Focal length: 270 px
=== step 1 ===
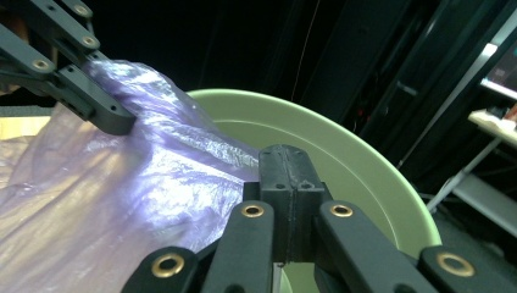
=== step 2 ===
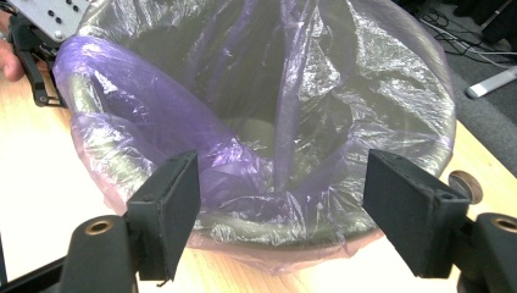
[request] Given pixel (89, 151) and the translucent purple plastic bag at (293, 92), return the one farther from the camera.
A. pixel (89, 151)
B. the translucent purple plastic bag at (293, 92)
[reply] B
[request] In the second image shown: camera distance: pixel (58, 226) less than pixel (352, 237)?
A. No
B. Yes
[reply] A
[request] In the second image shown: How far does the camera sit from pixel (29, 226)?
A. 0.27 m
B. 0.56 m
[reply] A
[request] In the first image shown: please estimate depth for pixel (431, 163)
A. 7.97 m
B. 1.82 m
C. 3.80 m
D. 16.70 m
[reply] B
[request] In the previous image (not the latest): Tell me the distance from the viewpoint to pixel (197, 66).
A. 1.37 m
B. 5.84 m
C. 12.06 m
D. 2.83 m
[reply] A
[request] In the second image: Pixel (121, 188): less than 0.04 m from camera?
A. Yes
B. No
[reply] B
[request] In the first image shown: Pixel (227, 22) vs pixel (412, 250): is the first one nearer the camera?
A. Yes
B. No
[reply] B
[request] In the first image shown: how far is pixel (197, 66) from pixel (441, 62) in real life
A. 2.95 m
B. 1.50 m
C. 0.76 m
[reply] B
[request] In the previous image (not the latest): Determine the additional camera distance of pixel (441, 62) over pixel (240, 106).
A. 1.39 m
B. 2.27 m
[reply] A
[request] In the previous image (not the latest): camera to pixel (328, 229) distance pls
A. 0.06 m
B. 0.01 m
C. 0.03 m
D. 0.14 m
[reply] A
